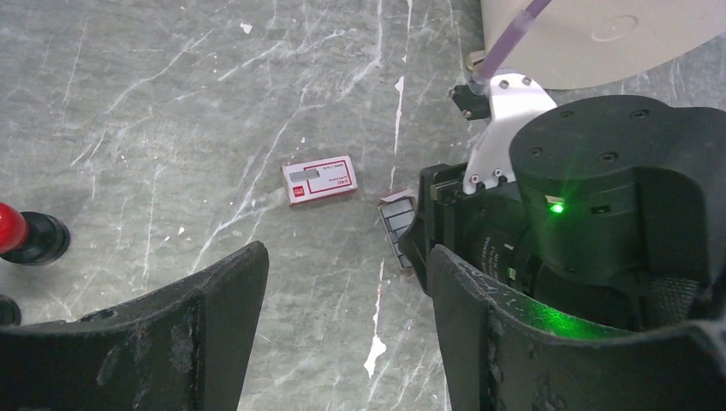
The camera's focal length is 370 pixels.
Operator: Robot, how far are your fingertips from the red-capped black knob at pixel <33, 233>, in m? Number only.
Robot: 0.268
